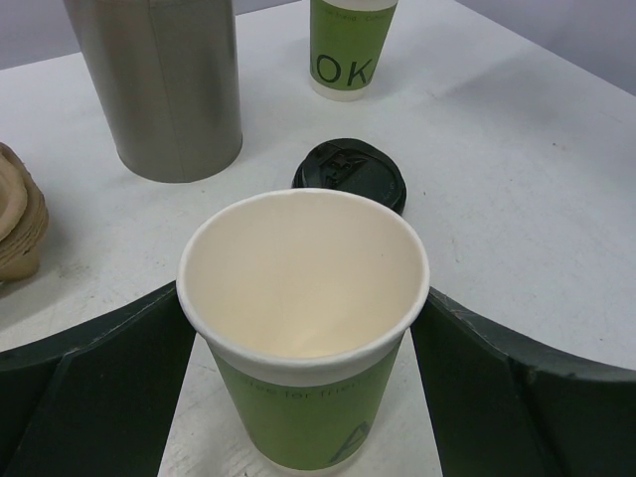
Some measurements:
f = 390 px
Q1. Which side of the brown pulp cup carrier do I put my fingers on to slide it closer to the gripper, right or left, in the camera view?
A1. Left

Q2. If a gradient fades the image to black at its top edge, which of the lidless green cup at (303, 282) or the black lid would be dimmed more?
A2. The black lid

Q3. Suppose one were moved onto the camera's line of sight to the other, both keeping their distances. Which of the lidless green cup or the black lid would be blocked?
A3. The black lid

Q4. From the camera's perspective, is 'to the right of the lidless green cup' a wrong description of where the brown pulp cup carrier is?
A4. Yes

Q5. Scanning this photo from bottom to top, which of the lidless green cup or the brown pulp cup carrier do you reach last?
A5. The brown pulp cup carrier

